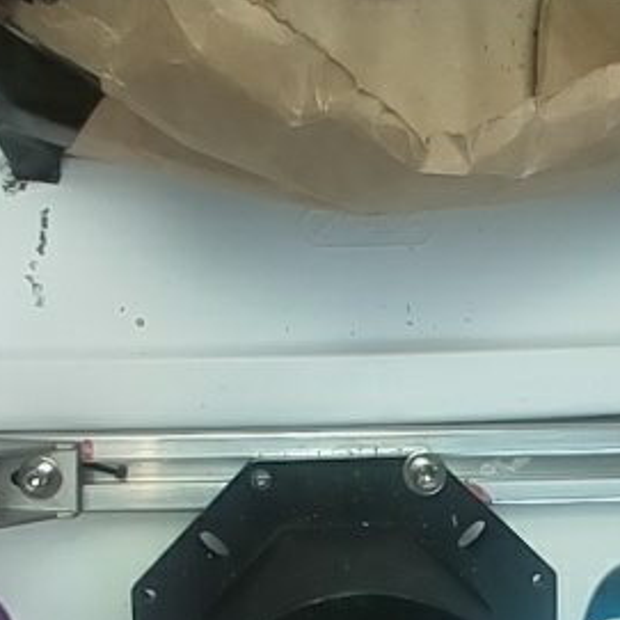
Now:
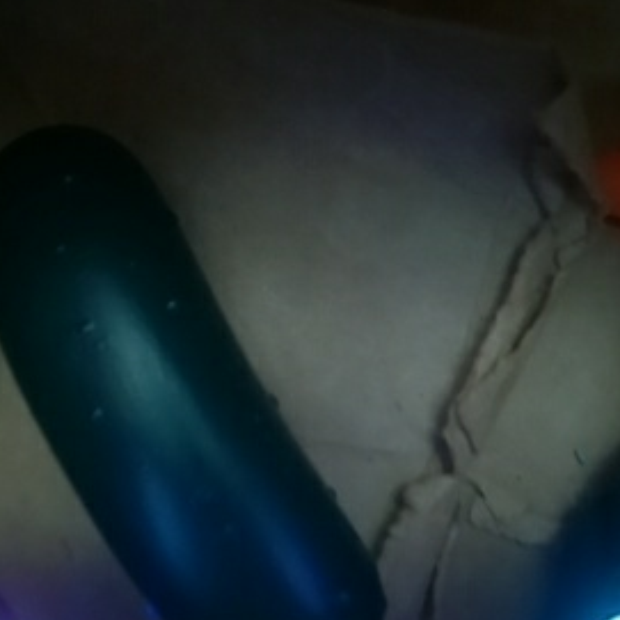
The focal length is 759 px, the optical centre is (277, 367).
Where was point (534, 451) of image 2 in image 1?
out of view
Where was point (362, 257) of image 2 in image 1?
out of view
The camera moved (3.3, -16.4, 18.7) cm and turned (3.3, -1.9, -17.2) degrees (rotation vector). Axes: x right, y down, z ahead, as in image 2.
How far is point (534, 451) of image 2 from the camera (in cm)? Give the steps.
In image 1: out of view, so can't triangulate
Depth by eye ~ 9.7 cm
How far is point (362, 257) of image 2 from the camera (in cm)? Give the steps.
In image 1: out of view, so can't triangulate
Depth by eye ~ 9.7 cm
